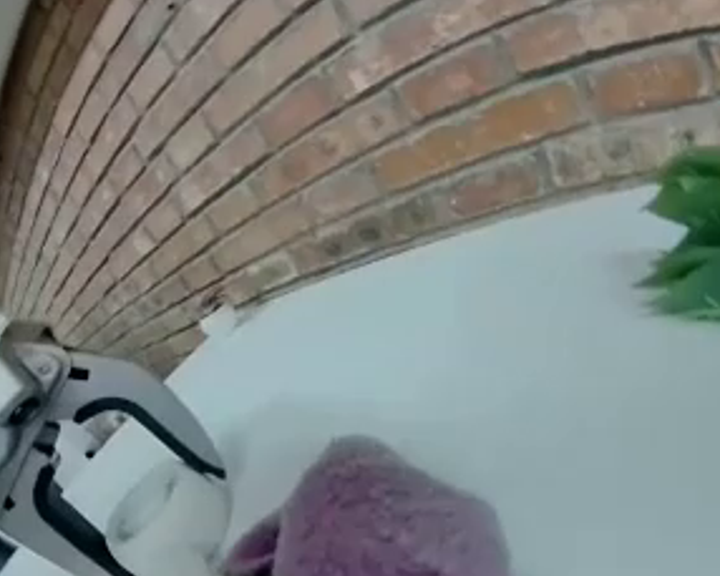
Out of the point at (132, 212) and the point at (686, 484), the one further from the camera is the point at (132, 212).
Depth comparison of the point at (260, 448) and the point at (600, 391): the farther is the point at (260, 448).
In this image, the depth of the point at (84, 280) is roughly 93.0 centimetres.
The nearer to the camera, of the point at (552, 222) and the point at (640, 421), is the point at (640, 421).
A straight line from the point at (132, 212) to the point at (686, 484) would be 83.9 centimetres long.
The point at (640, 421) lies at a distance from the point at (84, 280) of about 117.9 centimetres.
